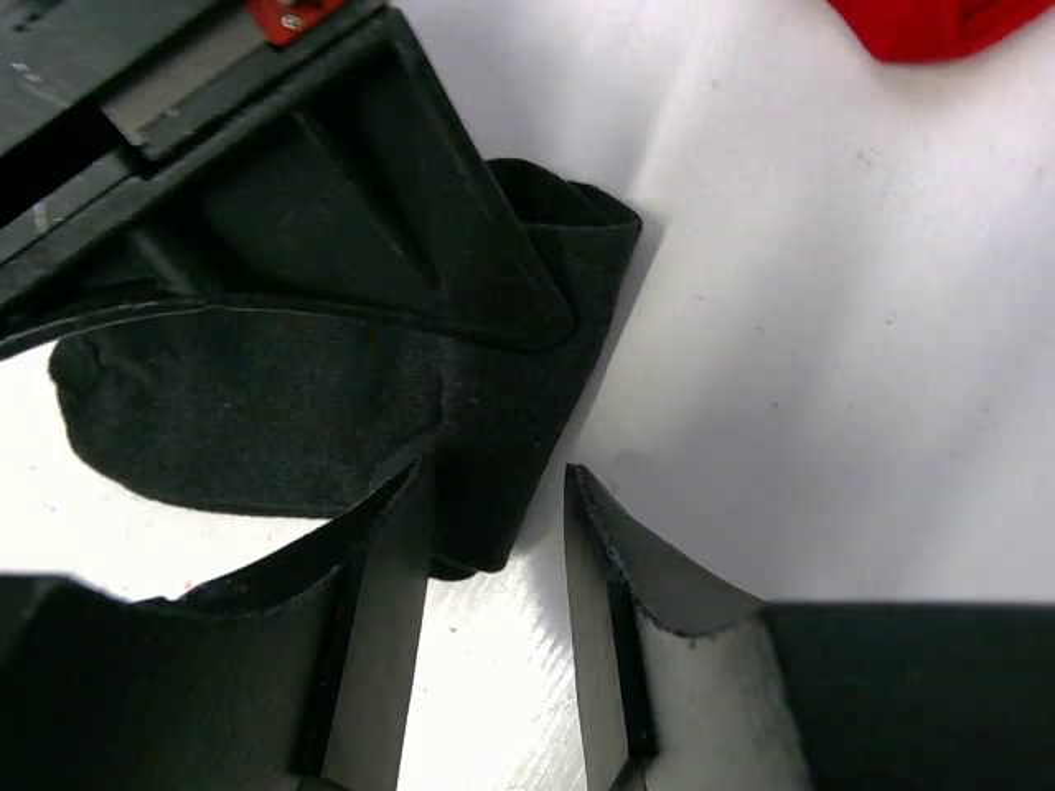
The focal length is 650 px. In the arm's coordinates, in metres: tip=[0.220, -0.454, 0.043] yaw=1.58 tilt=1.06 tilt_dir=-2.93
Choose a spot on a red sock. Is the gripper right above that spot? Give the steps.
Red sock: pixel (902, 32)
Where the gripper would land: (525, 478)
Offset right in the image: about 0.093 m
Offset up in the image: about 0.102 m
Image right, in the arm's axes = (cos(yaw), sin(yaw)) = (cos(1.58), sin(1.58)) = (-0.009, 1.000)
Image up, in the arm's axes = (-sin(yaw), cos(yaw)) = (-1.000, -0.009)
Move = offset right * image right + offset up * image up = 0.093 * (-0.009, 1.000) + 0.102 * (-1.000, -0.009) = (-0.103, 0.092) m
Goal = tip + move = (0.220, -0.454) + (-0.103, 0.092) = (0.117, -0.362) m
Length of the move = sqrt((-0.103)^2 + 0.092^2) = 0.138 m
Lined up (within 0.02 m)? 0.138 >= 0.02, so no
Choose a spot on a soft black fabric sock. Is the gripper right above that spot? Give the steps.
Soft black fabric sock: pixel (218, 411)
Where the gripper would land: (525, 478)
Offset right in the image: about -0.110 m
Offset up in the image: about 0.022 m
Image right, in the arm's axes = (cos(yaw), sin(yaw)) = (cos(1.58), sin(1.58)) = (-0.009, 1.000)
Image up, in the arm's axes = (-sin(yaw), cos(yaw)) = (-1.000, -0.009)
Move = offset right * image right + offset up * image up = -0.110 * (-0.009, 1.000) + 0.022 * (-1.000, -0.009) = (-0.021, -0.110) m
Goal = tip + move = (0.220, -0.454) + (-0.021, -0.110) = (0.199, -0.564) m
Length of the move = sqrt((-0.021)^2 + (-0.110)^2) = 0.112 m
Lined up (within 0.02 m)? 0.112 >= 0.02, so no
